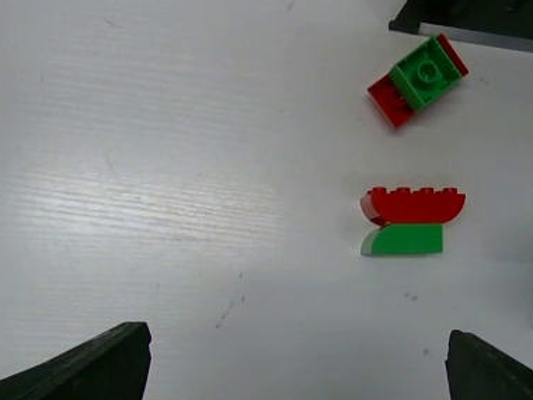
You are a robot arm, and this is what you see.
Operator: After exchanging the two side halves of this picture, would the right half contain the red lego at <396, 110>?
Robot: No
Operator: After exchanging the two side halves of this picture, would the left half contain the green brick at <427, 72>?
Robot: Yes
